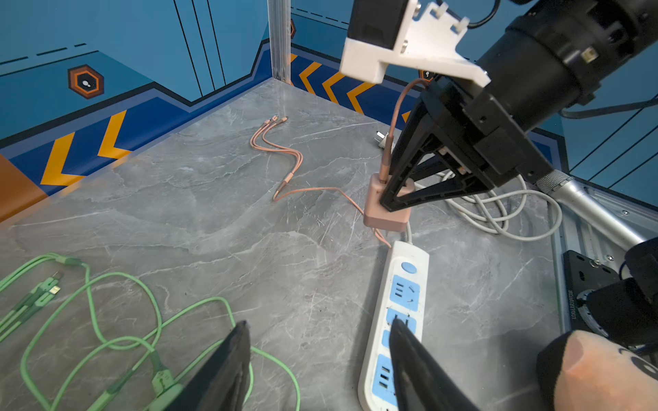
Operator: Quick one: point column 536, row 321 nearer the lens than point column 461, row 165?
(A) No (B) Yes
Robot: (A)
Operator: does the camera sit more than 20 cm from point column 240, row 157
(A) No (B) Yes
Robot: (B)
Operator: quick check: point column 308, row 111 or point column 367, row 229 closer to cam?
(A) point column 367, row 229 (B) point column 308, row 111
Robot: (A)
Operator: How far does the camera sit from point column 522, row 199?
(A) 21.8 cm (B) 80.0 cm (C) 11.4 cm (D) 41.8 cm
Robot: (D)
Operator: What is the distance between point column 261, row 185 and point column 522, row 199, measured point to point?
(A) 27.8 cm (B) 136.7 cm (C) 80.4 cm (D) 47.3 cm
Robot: (D)
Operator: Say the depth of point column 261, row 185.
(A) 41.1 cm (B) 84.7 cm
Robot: (A)
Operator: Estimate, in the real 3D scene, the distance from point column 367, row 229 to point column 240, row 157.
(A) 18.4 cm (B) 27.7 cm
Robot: (B)
